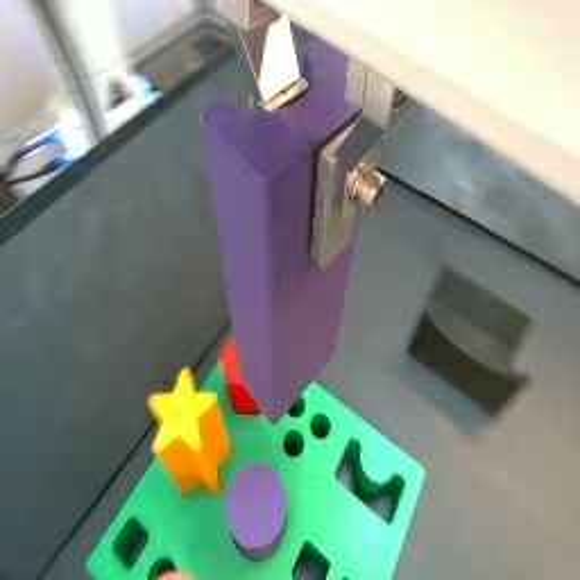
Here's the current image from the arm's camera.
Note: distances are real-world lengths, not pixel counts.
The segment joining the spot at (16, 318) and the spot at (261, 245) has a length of twelve inches.
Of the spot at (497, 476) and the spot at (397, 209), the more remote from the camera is the spot at (397, 209).
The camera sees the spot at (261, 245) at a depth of six inches.
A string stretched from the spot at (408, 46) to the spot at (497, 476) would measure seventeen inches.
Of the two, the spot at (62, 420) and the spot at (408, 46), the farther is the spot at (62, 420).
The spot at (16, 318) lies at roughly thirteen inches from the camera.
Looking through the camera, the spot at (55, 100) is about twenty-one inches away.
